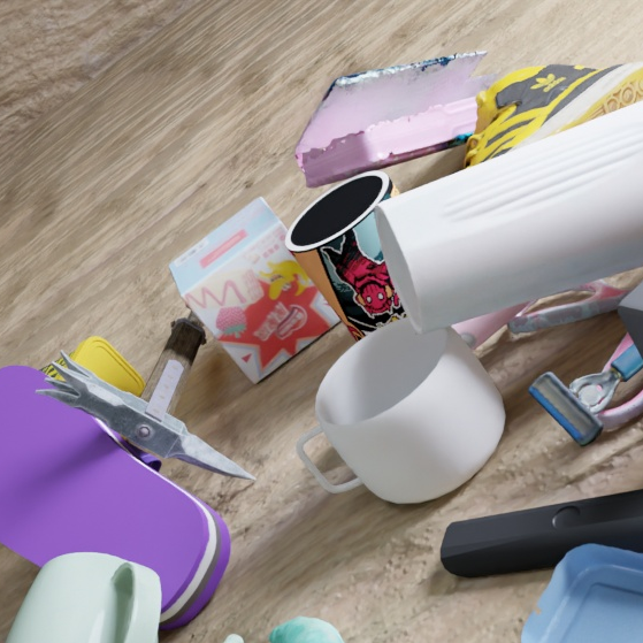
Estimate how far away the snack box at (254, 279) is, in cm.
80.9
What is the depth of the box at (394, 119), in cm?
80.6
